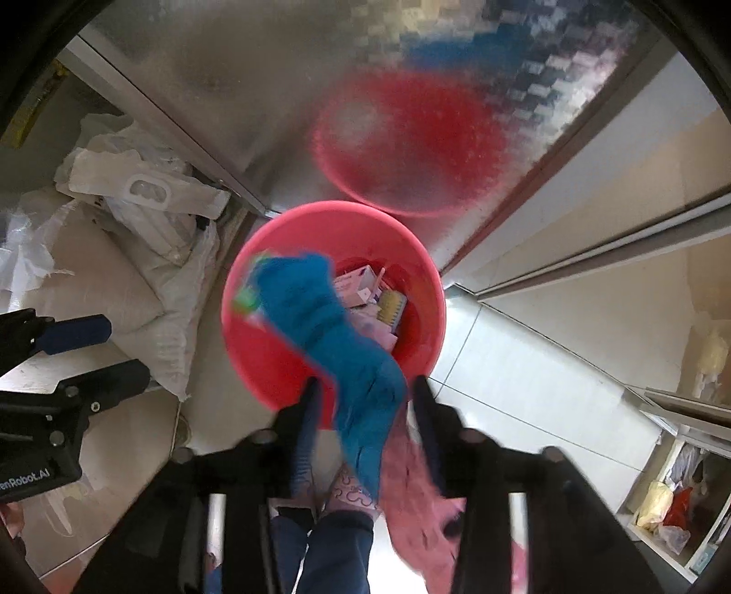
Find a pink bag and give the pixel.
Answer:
[411, 475]

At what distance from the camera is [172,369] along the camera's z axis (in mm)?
334

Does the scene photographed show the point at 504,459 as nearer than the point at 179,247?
Yes

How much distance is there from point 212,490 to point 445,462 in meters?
0.070

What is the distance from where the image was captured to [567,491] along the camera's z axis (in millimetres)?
49

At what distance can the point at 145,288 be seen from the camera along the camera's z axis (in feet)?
0.977

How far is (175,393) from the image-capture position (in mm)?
340

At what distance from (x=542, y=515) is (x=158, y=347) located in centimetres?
45.3

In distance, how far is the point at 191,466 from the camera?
60mm

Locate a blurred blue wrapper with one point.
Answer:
(340,347)

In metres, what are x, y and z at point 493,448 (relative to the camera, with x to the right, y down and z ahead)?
(0.036, 0.040, 0.067)

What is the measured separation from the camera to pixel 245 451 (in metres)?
0.071

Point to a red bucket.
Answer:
(278, 384)

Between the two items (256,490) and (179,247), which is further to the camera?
(179,247)

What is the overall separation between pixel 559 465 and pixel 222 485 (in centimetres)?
9.8

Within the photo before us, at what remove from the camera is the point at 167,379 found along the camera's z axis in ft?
1.092

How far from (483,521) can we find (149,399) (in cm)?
48.9

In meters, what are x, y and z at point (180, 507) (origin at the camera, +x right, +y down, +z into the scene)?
(-0.050, 0.052, 0.046)

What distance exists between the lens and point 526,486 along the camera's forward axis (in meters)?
0.060
